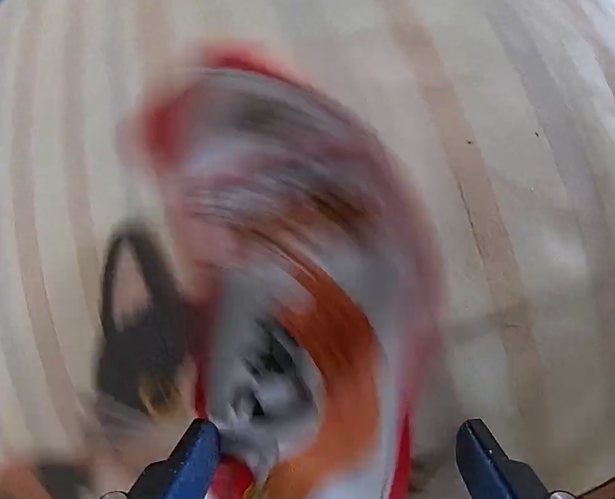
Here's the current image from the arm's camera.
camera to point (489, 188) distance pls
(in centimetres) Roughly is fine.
11 cm
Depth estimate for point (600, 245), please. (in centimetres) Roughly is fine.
11 cm
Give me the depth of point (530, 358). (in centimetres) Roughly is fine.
11 cm
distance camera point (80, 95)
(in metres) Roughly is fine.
0.14 m
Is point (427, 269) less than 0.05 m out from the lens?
no
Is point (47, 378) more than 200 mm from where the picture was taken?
no
